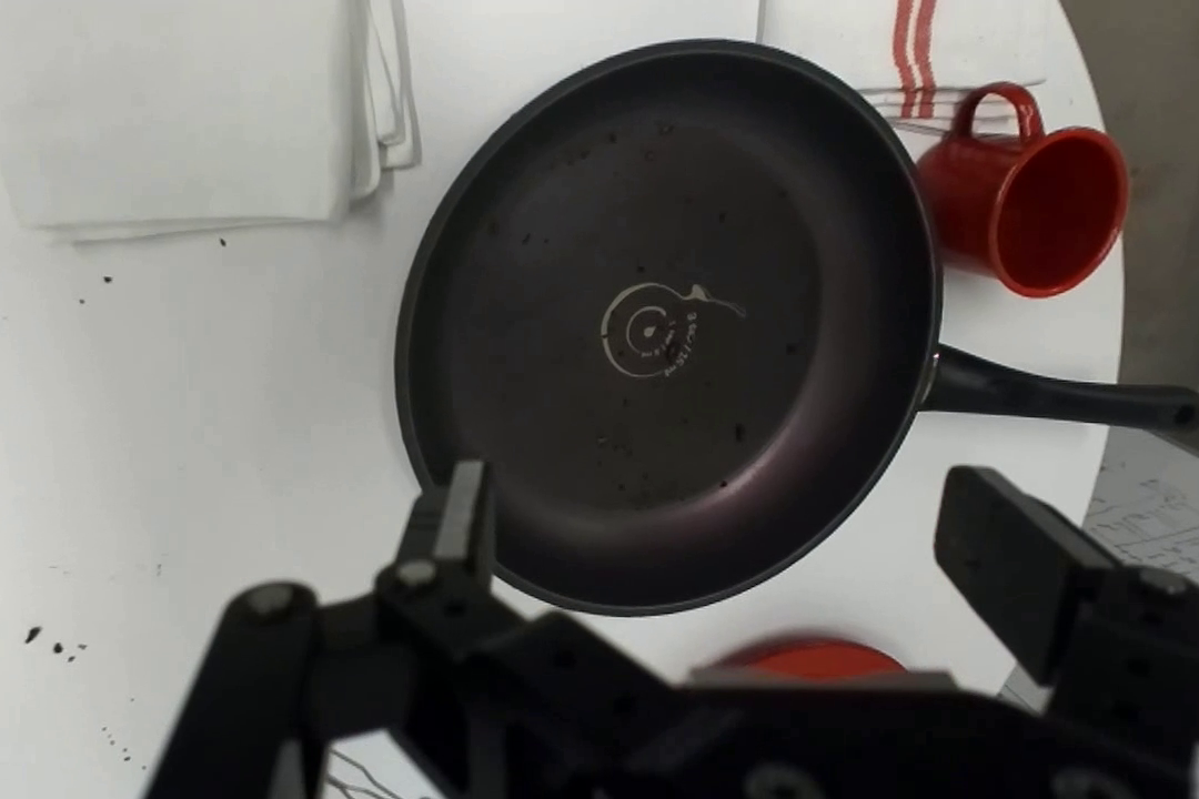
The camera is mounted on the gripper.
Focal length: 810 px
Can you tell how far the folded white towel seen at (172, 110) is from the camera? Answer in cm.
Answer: Depth: 36.2 cm.
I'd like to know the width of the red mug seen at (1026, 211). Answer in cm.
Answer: That'd be about 11.1 cm.
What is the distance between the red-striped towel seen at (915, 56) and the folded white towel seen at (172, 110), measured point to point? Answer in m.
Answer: About 0.395 m apart.
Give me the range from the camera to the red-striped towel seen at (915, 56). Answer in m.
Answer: It's about 0.466 m away.
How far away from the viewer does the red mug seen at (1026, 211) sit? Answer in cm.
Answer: The depth is 48.0 cm.
